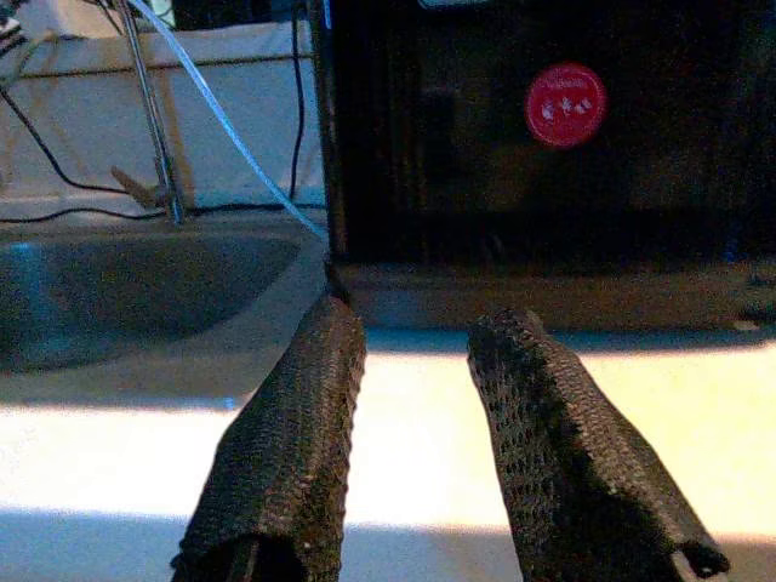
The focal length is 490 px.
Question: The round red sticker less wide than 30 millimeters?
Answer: No.

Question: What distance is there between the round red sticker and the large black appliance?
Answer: About 20 millimeters.

